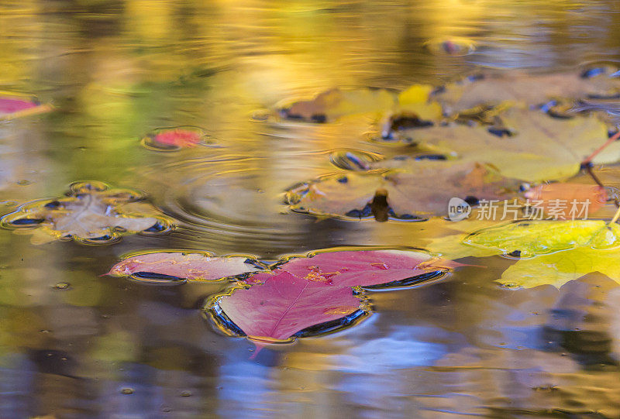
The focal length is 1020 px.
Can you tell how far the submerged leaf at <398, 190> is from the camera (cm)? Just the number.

37.6

